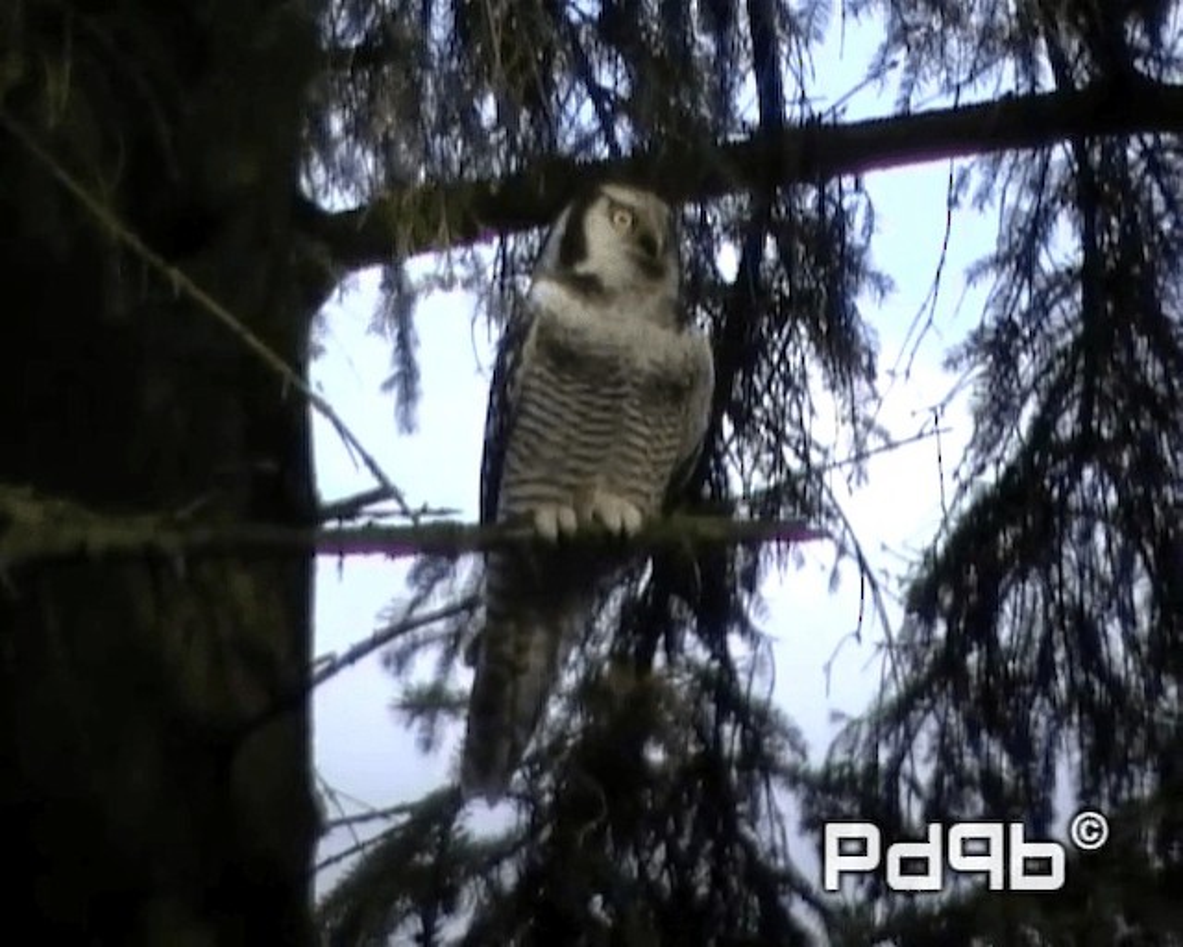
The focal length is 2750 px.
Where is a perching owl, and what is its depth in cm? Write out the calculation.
Location: (577, 446)
Edges: (488, 796), (644, 191)
Size in the image = sqrt((644 - 488)^2 + (796 - 191)^2) = 625 px
Physical size: about 37.0 cm
Depth = focal length * physical size / size in the image = 2750 * 37.0 / 625 = 162.8 cm
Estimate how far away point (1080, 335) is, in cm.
167.8
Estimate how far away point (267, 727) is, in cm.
153.1
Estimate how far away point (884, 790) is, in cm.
155.0
